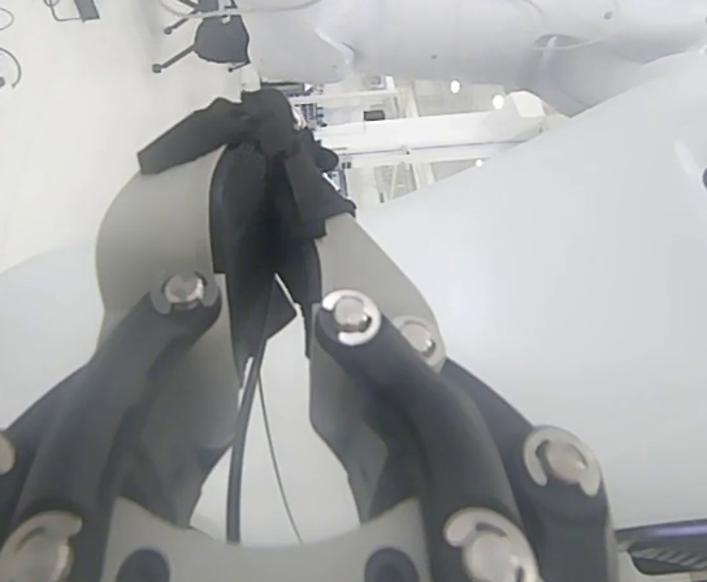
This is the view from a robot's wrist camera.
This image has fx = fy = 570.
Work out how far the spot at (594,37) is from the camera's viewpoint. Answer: Depth: 17.2 inches.
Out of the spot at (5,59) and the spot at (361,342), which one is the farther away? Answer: The spot at (5,59) lies farther out.
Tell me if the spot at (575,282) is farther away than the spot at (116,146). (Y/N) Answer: N
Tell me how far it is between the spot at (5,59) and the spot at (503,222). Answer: Roughly 64.7 inches.
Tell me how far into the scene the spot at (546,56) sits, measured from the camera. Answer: The spot at (546,56) sits about 17.8 inches away.
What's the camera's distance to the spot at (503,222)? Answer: 14.0 inches, roughly.
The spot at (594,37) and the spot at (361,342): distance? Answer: Somewhere around 17.4 inches.
